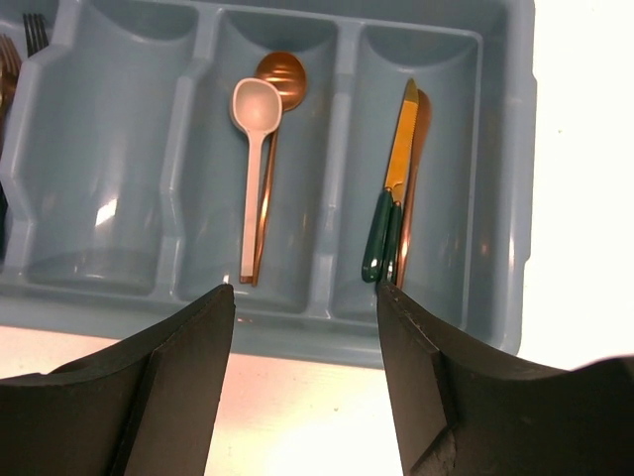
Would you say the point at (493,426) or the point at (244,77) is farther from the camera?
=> The point at (244,77)
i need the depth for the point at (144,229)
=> Around 34.8 centimeters
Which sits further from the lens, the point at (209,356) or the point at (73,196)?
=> The point at (73,196)
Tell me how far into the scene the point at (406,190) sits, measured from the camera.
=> Around 35.6 centimeters
